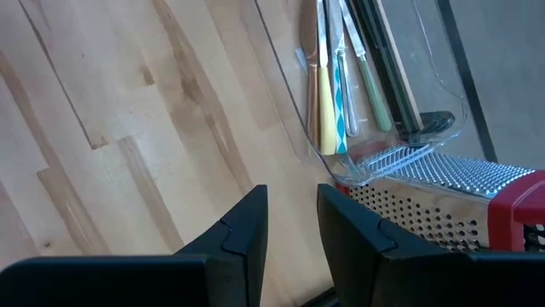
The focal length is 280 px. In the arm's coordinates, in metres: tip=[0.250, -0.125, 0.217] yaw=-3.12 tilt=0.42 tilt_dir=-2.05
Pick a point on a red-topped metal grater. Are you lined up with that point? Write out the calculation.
Red-topped metal grater: pixel (477, 200)
Spot straight below the gripper: (240, 169)
Error right in the image ≈ 0.149 m
Error up in the image ≈ -0.014 m
Image right, in the arm's axes = (cos(yaw), sin(yaw)) = (cos(-3.12), sin(-3.12)) = (-1.000, -0.022)
Image up, in the arm's axes = (-sin(yaw), cos(yaw)) = (0.022, -1.000)
Move = error right × image right + error up × image up = 0.149 × (-1.000, -0.022) + (-0.014) × (0.022, -1.000) = (-0.149, 0.011) m
New position = tip + move = (0.250, -0.125) + (-0.149, 0.011) = (0.101, -0.114) m
Distance to move = √((-0.149)² + 0.011²) = 0.149 m
Lined up (within 0.02 m)? 0.149 ≥ 0.02, so no
